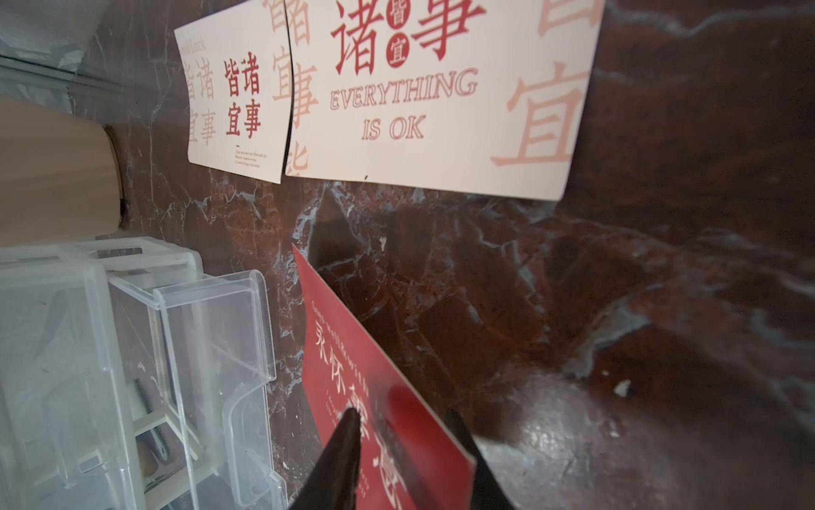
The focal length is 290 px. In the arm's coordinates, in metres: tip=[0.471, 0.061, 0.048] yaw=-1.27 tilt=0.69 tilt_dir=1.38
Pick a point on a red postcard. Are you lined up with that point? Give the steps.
Red postcard: pixel (343, 353)
Going straight down, the gripper lands at: (400, 420)
Error right in the image: about -0.034 m
Error up in the image: about 0.008 m
Image right, in the arm's axes = (cos(yaw), sin(yaw)) = (cos(-1.27), sin(-1.27)) = (0.296, -0.955)
Image up, in the arm's axes = (-sin(yaw), cos(yaw)) = (0.955, 0.296)
Move = error right * image right + error up * image up = -0.034 * (0.296, -0.955) + 0.008 * (0.955, 0.296) = (-0.002, 0.035) m
Target = tip + move = (0.471, 0.061) + (-0.002, 0.035) = (0.469, 0.096) m
Distance to move = sqrt((-0.002)^2 + 0.035^2) = 0.035 m
Lined up (within 0.02 m)? 0.035 >= 0.02, so no
